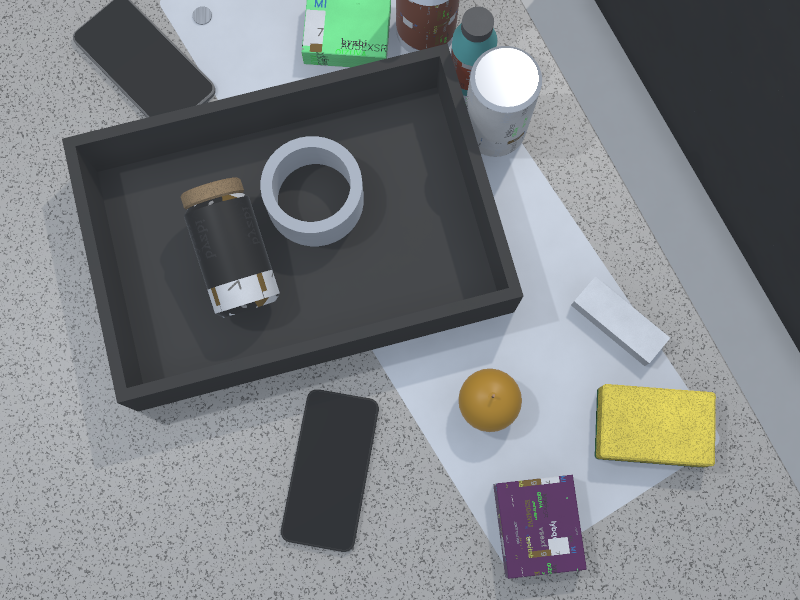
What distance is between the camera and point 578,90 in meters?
1.748

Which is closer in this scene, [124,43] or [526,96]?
[526,96]

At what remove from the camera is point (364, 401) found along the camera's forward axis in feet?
3.162

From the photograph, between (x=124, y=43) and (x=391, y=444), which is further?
(x=124, y=43)

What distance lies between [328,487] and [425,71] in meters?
0.418

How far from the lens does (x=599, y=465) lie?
0.960m

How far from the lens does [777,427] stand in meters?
1.625

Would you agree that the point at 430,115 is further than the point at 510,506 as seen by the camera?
Yes

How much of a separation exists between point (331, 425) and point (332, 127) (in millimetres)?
306

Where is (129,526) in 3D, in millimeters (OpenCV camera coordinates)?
(-256, 214, 946)

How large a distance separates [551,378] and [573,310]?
0.236 feet

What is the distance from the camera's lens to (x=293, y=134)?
3.369 ft

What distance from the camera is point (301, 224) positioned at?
3.138 feet

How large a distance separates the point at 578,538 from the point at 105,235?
53.5 centimetres

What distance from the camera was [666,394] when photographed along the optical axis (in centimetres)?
94.3

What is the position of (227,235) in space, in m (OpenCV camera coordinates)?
(-0.159, -0.060, 0.923)

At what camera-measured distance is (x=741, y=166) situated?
1551mm
